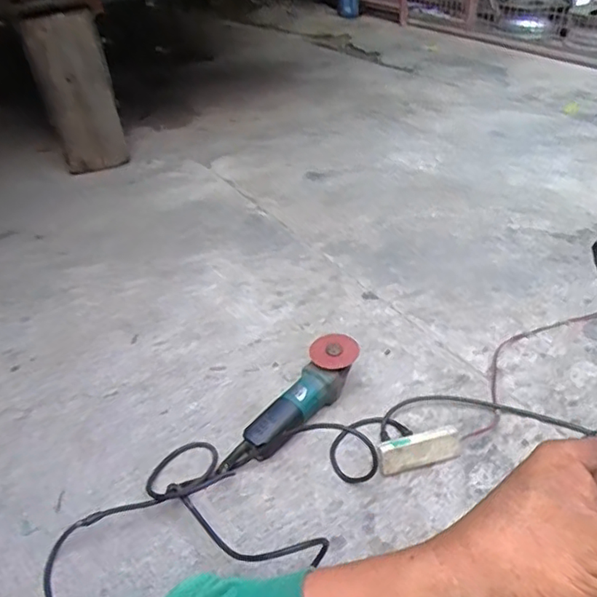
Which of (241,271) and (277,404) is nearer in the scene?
(277,404)

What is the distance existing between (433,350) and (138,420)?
0.590 meters

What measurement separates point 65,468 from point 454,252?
1.008m

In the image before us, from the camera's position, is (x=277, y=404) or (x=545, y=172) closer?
(x=277, y=404)

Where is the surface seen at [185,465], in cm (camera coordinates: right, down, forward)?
(-19.2, 28.3, 97.4)

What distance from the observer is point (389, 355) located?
116.9cm

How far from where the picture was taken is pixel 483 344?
3.877 feet

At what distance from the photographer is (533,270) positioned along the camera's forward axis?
1408 millimetres

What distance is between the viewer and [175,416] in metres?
1.058

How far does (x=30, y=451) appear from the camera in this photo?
3.343ft

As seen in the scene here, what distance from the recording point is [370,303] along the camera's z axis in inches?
52.36

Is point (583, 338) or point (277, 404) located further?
point (583, 338)

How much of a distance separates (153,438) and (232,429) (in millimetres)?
138

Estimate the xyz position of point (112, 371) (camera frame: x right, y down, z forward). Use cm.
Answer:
(-37.8, 14.9, 116.8)

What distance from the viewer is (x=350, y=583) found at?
279 millimetres

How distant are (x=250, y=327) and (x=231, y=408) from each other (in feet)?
0.770

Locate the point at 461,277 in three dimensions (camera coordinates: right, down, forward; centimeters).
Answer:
(38.4, -4.9, 134.9)

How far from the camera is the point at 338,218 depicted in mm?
1731

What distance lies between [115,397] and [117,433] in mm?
100

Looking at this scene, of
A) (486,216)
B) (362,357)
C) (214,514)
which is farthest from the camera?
(486,216)

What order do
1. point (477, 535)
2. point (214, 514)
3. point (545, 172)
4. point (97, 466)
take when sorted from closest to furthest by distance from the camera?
point (477, 535) < point (214, 514) < point (97, 466) < point (545, 172)

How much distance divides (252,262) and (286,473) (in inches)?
27.28

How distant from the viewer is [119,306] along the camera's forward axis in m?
1.368
